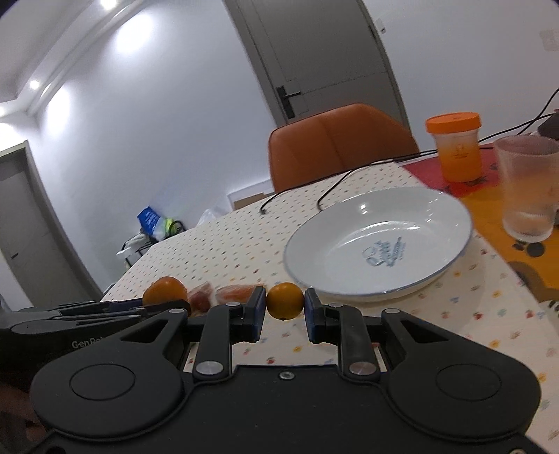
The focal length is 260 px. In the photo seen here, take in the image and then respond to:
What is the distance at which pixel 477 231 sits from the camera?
0.244 m

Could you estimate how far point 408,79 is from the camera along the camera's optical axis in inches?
49.31

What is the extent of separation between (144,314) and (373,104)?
177.2 centimetres

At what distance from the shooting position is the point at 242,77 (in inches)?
59.70

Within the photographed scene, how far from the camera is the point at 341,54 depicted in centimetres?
139.7

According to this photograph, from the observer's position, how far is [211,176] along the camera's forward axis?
5.990ft

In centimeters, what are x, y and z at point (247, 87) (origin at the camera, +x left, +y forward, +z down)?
(26.8, 154.8, -95.7)

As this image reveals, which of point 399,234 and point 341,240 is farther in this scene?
point 341,240

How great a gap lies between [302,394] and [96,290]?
2.989 meters

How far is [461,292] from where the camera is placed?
0.605ft

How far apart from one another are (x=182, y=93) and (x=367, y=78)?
127.7 cm

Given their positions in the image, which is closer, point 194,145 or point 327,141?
point 327,141

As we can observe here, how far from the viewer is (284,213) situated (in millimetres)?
507

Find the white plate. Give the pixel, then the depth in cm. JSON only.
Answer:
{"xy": [454, 213], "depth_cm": 23.8}

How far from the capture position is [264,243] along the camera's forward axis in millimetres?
417

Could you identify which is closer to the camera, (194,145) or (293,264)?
(293,264)

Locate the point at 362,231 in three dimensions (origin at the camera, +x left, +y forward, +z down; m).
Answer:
(-0.097, 0.326, 0.000)

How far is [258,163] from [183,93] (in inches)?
29.97
